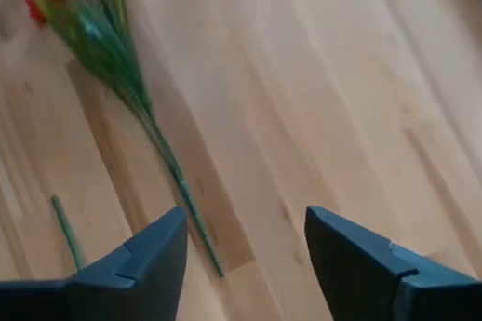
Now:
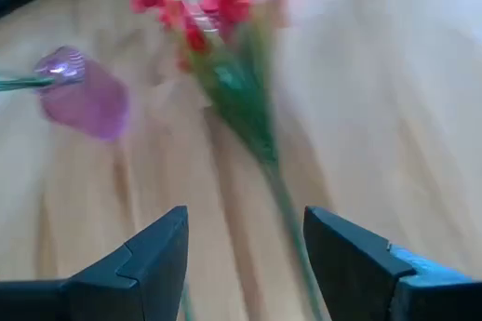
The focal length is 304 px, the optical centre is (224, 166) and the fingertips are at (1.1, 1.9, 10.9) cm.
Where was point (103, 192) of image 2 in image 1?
out of view
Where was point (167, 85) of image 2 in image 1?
[22, 38]
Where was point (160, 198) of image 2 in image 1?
[31, 159]
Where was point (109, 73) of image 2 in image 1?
out of view
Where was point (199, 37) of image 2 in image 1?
out of view
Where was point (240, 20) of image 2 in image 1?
out of view
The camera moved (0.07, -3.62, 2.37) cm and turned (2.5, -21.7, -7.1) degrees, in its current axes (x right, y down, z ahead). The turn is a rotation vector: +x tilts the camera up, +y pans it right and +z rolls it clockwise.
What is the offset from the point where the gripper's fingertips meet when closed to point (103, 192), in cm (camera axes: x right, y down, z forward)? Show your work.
In image 1: out of view, so can't triangulate
Depth by eye ≈ 29.6 cm
Right of the camera = (x − centre x) × depth ÷ focal length = (103 − 224) × 29.6 ÷ 304 = -11.8 cm
Down from the camera = (y − centre y) × depth ÷ focal length = (192 − 166) × 29.6 ÷ 304 = 2.5 cm
Offset = (right, down, depth) − fingertips = (-11.8, 2.5, 29.6) − (1.1, 1.9, 10.9) = (-12.9, 0.6, 18.7) cm
Would the fingertips close on that exact spot? no
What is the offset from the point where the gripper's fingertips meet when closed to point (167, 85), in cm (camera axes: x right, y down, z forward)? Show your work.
In image 1: (22, 38)
Lens distortion: small
With the camera's turn undone = (22, 38) rotated by (-2.5, 21.7, 7.1) degrees = (175, 56)
Shift in y = 56 − 85 = -29 px
Pixels from centre = 56 − 166 = -110 px
Depth = (focal length × move down − pixels from centre × move ahead) ÷ shift = (304 × (-3.62) − (-110) × 2.37) ÷ (-29) = (-1100.48 − (-260.7)) ÷ (-29) = -839.78 ÷ (-29) = 29.0 cm
Right of the camera = (x − centre x) × depth ÷ focal length = (167 − 224) × 29.0 ÷ 304 = -5.4 cm
Down from the camera = (y − centre y) × depth ÷ focal length = (85 − 166) × 29.0 ÷ 304 = -7.7 cm
Offset = (right, down, depth) − fingertips = (-5.4, -7.7, 29.0) − (1.1, 1.9, 10.9) = (-6.5, -9.6, 18.1) cm
Would the fingertips close on that exact spot? no
